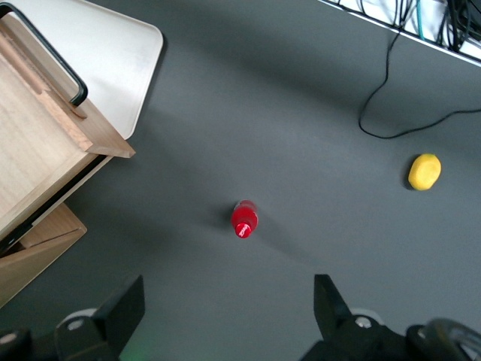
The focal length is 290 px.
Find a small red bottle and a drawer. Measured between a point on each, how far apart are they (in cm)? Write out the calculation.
Small red bottle: pixel (244, 218), depth: about 51.6 cm
Drawer: pixel (37, 150), depth: about 45.7 cm
Offset in the image plane: about 34.9 cm
Depth offset = 51.6 - 45.7 = 5.9 cm
Distance = sqrt(offset in the image plane^2 + depth offset^2) = sqrt(34.9^2 + 5.9^2) = 35.4 cm
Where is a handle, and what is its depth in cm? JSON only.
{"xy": [60, 60], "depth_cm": 39.6}
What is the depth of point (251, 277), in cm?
68.4
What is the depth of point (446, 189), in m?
0.661
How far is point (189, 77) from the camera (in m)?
0.649
